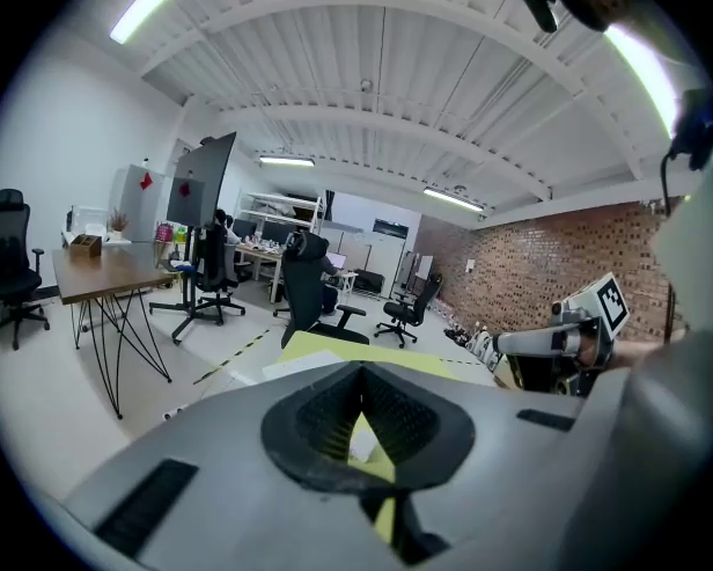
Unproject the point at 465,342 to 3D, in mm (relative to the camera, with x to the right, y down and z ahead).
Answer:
(1912, 1017, 2711)

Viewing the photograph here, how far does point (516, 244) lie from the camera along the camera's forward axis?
7.673ft

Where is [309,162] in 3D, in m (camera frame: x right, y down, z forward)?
(-0.845, -2.176, 2.651)

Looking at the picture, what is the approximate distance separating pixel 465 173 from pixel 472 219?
5.378 ft

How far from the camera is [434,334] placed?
10.060 ft

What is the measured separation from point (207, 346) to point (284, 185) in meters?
4.538

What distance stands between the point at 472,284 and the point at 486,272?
0.460 m

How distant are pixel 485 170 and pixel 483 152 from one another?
498 millimetres

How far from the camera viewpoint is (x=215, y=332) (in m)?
1.469

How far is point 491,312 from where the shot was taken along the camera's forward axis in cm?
270.6

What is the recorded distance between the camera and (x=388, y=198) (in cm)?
368.0

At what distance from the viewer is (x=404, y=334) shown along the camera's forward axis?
8.274 ft

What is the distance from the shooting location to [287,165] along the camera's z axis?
3.487 metres

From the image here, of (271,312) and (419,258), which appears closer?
(271,312)

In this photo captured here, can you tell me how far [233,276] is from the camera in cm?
164.9

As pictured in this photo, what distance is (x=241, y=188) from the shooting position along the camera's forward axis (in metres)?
3.215

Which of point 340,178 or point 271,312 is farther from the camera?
point 340,178

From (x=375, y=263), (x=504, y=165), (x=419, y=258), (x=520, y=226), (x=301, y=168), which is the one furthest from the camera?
(x=419, y=258)

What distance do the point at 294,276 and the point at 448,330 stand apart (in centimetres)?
328.5

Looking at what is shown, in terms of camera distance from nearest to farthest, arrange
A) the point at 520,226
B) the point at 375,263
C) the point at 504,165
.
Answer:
the point at 504,165 < the point at 520,226 < the point at 375,263

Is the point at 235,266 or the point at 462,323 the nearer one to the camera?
the point at 235,266

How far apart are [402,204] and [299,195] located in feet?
10.812

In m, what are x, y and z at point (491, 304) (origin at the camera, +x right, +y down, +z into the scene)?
(2.490, 0.369, 2.755)
